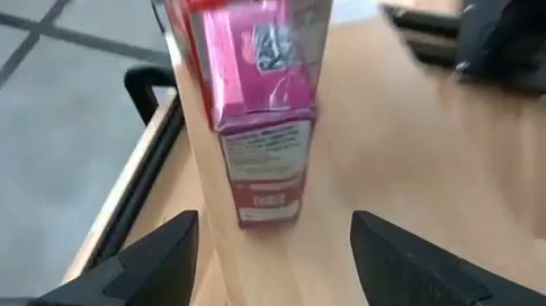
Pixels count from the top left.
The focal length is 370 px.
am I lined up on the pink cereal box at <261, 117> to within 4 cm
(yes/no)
Yes.
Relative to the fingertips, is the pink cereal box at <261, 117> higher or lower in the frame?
Higher.
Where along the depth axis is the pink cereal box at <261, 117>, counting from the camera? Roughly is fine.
14 cm.
